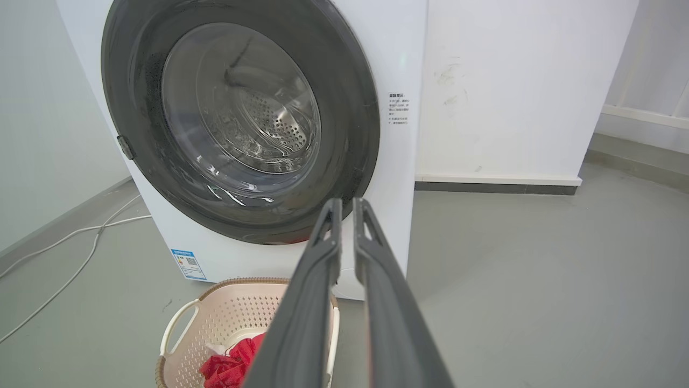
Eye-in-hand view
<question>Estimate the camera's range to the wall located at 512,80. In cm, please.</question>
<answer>Roughly 87.9 centimeters.</answer>
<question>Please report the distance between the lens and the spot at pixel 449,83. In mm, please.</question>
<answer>Depth: 922 millimeters.</answer>
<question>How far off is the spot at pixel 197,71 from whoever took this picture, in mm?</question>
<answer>Somewhere near 479 millimeters.</answer>
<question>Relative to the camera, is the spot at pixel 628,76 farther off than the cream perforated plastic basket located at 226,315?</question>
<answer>yes</answer>
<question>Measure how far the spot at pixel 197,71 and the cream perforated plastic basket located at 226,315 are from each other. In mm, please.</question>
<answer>approx 520 millimeters</answer>
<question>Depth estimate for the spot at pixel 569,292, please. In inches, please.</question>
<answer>The spot at pixel 569,292 sits about 26.5 inches away.</answer>
